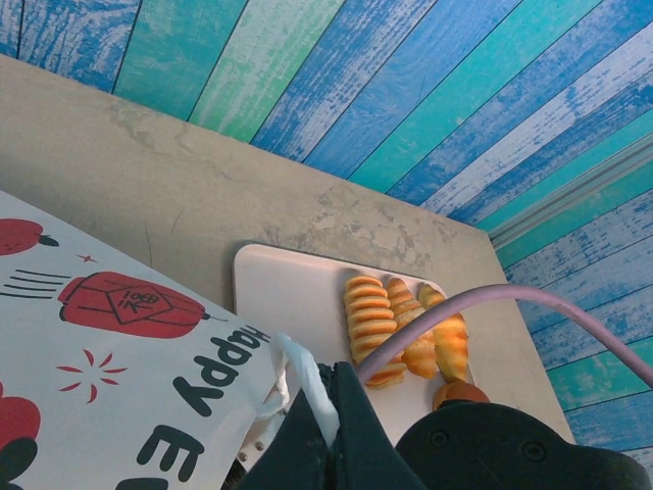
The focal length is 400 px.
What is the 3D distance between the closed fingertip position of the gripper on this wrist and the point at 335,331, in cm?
40.4

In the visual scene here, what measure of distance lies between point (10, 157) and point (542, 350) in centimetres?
93.3

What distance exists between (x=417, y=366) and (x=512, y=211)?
53.6 cm

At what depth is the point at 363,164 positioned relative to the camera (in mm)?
686

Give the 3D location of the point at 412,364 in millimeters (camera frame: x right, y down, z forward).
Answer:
(111, 157, 523)

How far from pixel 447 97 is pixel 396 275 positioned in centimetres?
27.9

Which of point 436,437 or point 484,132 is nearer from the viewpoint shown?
point 436,437

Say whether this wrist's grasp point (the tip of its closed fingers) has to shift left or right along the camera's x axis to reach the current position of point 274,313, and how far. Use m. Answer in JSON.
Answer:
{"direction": "left", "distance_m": 0.061}

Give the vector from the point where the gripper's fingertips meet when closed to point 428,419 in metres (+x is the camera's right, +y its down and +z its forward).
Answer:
(0.034, 0.026, 0.041)

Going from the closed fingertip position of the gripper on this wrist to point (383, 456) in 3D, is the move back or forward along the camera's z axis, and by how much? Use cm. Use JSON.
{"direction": "back", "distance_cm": 3.9}

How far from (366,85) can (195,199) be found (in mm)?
283

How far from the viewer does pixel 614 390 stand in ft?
2.356

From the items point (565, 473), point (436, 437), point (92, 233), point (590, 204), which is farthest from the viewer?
point (590, 204)

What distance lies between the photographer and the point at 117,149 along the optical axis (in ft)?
1.444

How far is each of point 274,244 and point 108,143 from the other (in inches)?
8.65

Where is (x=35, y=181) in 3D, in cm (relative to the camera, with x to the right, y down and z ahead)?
(-27.4, -6.0, 36.8)

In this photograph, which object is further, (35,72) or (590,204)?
(590,204)

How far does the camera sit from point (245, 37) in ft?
1.533

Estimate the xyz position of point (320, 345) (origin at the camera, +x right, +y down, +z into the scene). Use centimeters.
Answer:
(-0.9, 11.7, 46.8)

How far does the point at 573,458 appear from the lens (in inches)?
4.42

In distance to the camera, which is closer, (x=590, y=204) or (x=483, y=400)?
(x=483, y=400)

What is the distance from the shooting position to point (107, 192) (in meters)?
0.407

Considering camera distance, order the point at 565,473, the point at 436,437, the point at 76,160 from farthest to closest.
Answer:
1. the point at 76,160
2. the point at 436,437
3. the point at 565,473

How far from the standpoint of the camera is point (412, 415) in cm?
49.8

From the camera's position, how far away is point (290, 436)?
0.204 ft

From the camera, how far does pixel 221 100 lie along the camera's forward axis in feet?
1.742

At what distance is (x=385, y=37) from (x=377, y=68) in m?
0.044
